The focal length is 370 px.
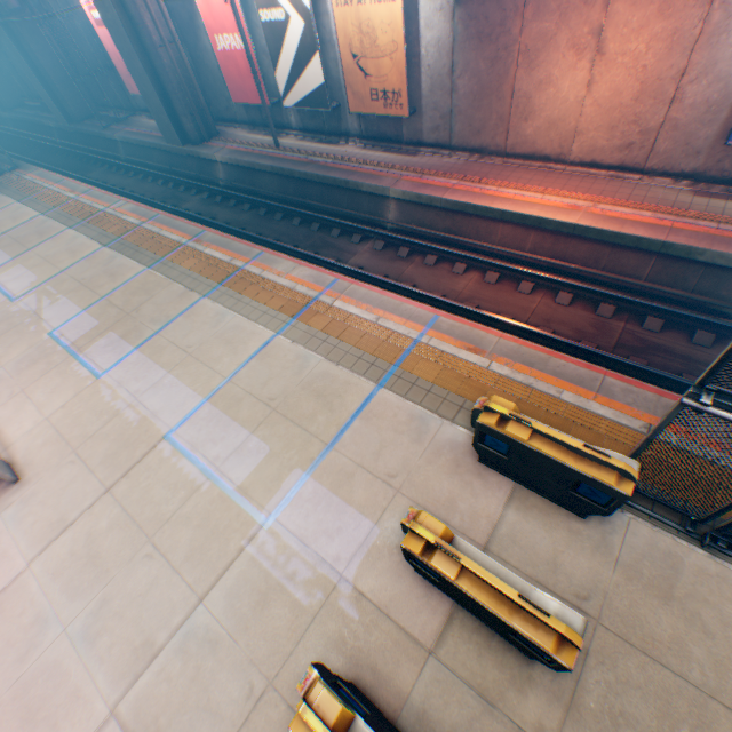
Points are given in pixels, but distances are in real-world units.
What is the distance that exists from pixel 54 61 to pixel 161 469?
1200 inches

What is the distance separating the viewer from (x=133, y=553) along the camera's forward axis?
605cm

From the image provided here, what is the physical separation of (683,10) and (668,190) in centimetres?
382

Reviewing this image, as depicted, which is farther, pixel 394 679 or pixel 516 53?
pixel 516 53

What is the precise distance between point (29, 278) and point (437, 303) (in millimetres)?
13697

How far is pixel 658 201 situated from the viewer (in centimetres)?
976

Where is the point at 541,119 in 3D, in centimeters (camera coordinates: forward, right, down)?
(1092, 524, -736)

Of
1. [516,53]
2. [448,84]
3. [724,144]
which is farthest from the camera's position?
[448,84]

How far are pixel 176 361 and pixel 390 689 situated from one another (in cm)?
761

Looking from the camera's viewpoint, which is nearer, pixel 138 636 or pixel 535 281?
pixel 138 636

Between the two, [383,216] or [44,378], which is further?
[383,216]

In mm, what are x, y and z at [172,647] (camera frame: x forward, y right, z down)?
(5137, -2721, 3957)

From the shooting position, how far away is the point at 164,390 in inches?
324

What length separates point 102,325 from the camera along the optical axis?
1013 centimetres

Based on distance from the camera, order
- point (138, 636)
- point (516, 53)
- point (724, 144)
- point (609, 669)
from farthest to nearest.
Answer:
1. point (516, 53)
2. point (724, 144)
3. point (138, 636)
4. point (609, 669)

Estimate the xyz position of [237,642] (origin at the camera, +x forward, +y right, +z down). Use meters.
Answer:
(5.06, -1.78, 3.82)

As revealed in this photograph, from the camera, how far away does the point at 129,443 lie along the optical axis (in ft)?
24.5

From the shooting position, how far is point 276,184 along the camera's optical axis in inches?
626

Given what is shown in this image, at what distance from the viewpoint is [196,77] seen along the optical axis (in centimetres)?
1841

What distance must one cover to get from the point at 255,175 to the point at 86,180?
1179 centimetres

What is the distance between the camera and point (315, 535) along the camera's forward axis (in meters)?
5.78

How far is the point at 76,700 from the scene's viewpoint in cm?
493

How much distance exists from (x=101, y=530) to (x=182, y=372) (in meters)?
3.46
